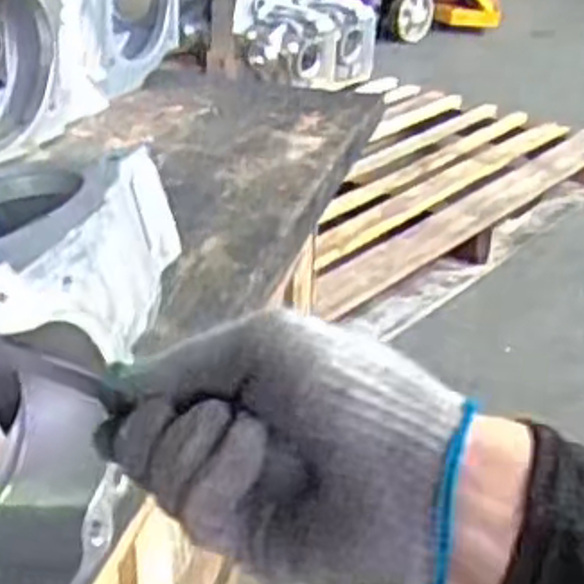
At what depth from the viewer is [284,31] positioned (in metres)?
2.237

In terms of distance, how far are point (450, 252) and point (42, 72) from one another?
96.3cm

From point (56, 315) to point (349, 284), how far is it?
43.86 inches

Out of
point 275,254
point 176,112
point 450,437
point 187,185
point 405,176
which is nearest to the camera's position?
point 450,437

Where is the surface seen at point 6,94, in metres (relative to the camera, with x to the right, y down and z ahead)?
(-0.277, -0.191, 0.958)

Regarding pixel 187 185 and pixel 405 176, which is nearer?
pixel 187 185

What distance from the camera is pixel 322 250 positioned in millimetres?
1680

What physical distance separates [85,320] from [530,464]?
201 mm

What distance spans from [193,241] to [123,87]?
37.1cm

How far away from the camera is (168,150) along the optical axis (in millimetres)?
991

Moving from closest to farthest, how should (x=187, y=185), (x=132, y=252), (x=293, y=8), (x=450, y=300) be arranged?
1. (x=132, y=252)
2. (x=187, y=185)
3. (x=450, y=300)
4. (x=293, y=8)

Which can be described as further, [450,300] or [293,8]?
[293,8]

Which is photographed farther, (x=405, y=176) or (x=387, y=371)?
(x=405, y=176)

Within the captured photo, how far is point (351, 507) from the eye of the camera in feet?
1.070

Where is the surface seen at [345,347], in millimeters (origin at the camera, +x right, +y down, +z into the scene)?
(17, 18, 335)

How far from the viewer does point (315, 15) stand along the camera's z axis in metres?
2.465

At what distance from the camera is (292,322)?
1.128 feet

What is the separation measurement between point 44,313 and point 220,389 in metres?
0.098

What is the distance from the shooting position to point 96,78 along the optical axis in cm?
106.7

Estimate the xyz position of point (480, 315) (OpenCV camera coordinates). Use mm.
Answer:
(325, 38, 1787)

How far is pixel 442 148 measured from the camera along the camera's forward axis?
2.120 metres

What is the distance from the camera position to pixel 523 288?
188.0 cm

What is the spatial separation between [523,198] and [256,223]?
3.791ft
